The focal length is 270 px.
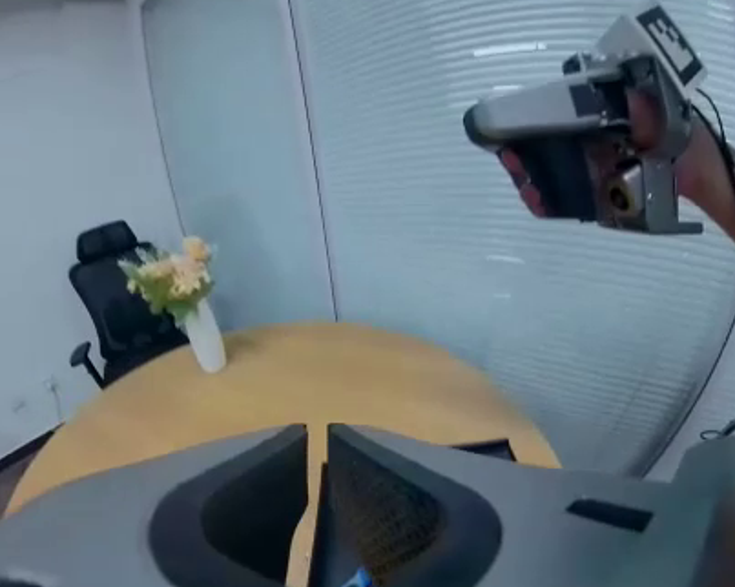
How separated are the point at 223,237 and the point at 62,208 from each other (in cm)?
103.5

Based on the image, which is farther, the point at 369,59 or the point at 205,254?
the point at 369,59

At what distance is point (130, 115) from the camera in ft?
3.667

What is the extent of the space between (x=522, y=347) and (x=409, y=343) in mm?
303

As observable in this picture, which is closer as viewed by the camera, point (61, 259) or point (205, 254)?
point (205, 254)

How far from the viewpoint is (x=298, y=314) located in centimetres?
111.6

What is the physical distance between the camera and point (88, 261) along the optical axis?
40.42 inches

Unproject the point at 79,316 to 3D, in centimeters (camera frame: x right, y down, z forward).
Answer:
(-168.6, 14.3, 109.1)

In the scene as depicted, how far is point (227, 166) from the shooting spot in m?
0.975

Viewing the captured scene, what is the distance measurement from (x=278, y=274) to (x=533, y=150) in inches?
40.75

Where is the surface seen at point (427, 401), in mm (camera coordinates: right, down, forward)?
(118, 204, 508)

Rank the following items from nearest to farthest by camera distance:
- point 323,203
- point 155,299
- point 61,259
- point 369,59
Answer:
point 155,299, point 369,59, point 323,203, point 61,259

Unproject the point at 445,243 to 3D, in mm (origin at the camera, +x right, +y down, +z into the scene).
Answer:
(201, -126, 700)

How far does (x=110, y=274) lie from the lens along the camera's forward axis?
1.109 m

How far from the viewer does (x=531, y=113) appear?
130 mm

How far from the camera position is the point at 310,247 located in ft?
3.031

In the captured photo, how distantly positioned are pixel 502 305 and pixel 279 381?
57.0 centimetres

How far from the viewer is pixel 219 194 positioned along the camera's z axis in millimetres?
1069

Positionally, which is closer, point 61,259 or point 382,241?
point 382,241

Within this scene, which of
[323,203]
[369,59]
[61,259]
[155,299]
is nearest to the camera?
[155,299]

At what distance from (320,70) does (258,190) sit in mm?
484

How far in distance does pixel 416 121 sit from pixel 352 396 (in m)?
0.639

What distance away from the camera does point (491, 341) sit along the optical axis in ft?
2.409
